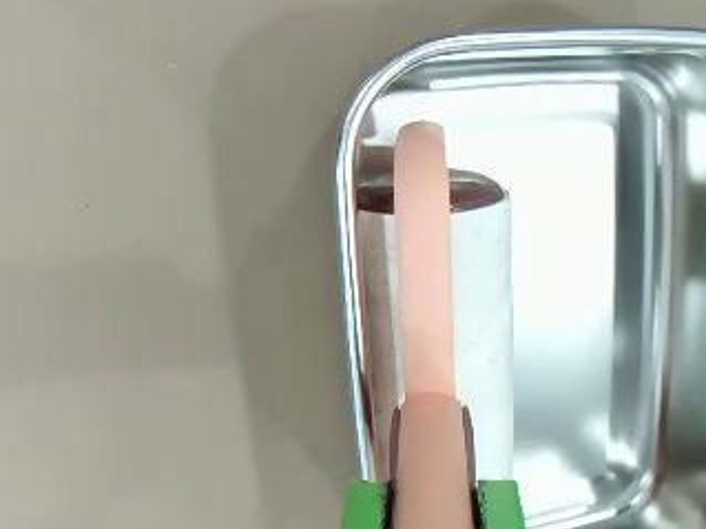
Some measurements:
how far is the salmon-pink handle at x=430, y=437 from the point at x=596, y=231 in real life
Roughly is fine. 14 centimetres
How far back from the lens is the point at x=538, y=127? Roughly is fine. 24 centimetres
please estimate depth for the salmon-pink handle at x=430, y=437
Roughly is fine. 14 centimetres
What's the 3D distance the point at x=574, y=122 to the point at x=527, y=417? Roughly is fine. 10 centimetres
